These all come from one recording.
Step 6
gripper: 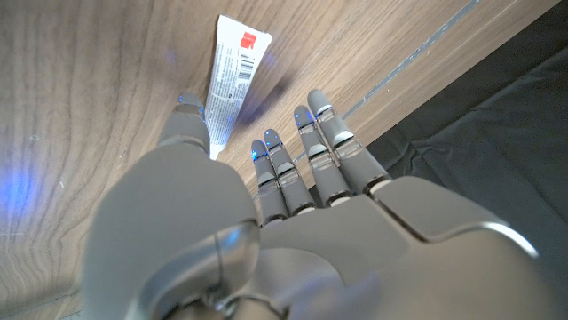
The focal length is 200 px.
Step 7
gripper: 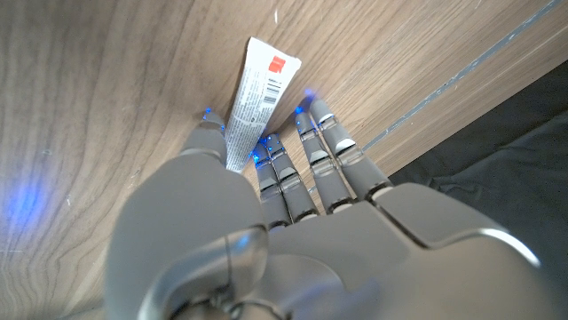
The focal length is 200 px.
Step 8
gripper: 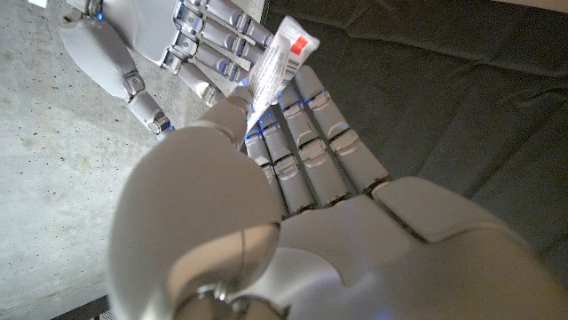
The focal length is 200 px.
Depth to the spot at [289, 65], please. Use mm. approximately 123 mm
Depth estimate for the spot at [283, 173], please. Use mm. approximately 117 mm
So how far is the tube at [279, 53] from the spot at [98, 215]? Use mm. approximately 1029 mm
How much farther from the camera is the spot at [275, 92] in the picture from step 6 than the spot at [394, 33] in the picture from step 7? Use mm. 44 mm
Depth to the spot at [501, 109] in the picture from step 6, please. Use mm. approximately 393 mm
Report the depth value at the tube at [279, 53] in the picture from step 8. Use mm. approximately 119 mm
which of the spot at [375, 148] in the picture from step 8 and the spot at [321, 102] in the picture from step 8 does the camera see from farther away the spot at [375, 148] in the picture from step 8
